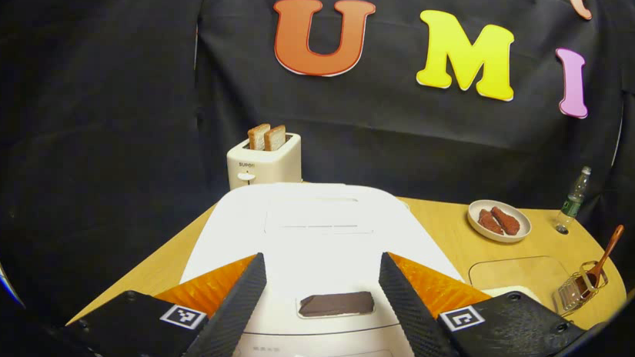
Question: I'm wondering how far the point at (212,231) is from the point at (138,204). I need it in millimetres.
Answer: 651

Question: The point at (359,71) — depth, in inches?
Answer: 25.3

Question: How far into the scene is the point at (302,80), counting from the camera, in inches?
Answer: 26.6

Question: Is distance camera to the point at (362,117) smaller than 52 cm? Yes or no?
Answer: no

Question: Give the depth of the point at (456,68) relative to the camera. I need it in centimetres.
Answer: 58.7

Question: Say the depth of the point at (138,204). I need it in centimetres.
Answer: 63.7

